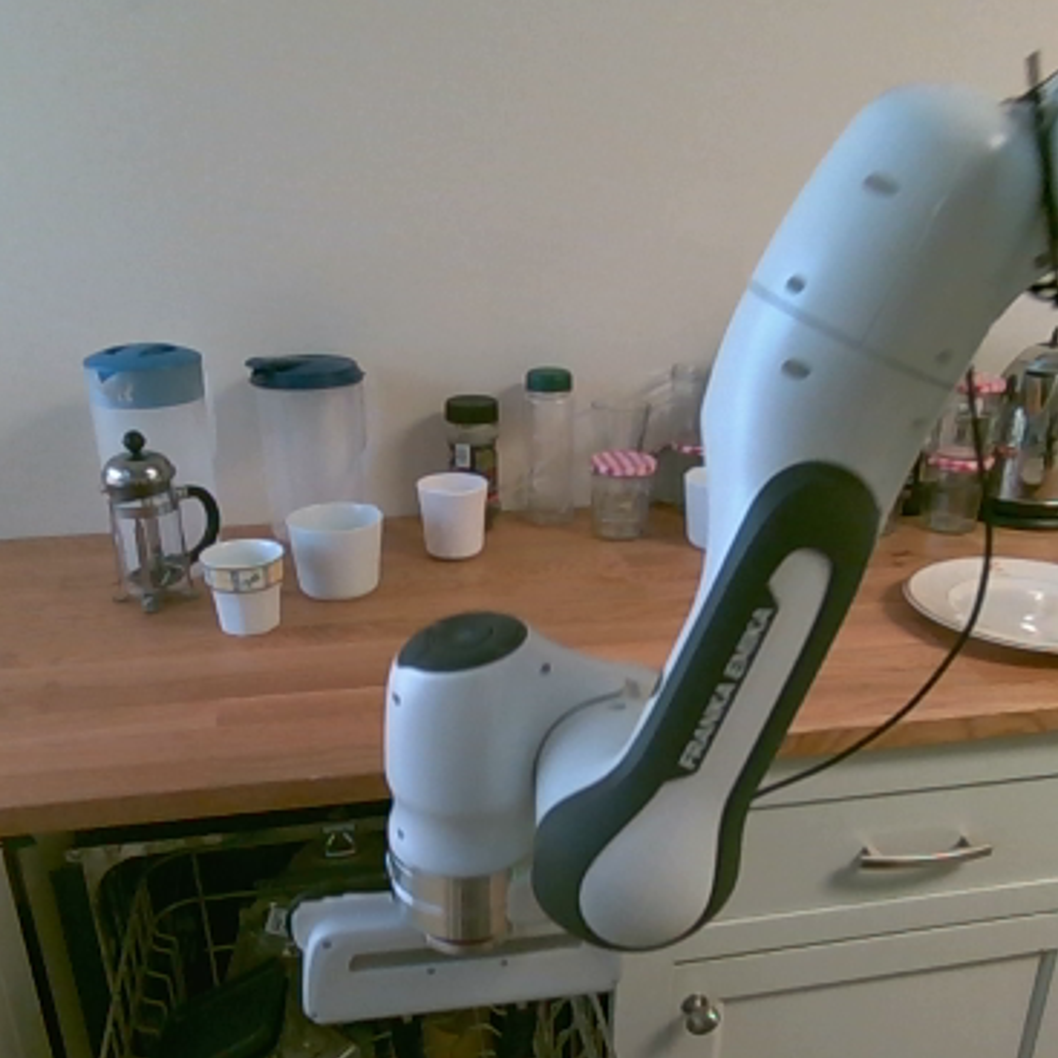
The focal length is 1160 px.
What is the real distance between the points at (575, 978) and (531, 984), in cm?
2.8
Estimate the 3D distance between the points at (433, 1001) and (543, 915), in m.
0.100
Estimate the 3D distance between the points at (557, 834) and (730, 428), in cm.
21.9
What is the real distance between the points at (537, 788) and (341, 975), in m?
0.171
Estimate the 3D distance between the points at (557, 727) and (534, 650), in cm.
4.8
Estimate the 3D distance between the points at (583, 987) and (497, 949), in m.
0.065
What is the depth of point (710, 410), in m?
0.576
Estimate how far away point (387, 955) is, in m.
0.704
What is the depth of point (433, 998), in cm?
72.2
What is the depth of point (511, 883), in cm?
66.7
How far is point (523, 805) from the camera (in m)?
0.650
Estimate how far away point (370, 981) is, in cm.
70.8
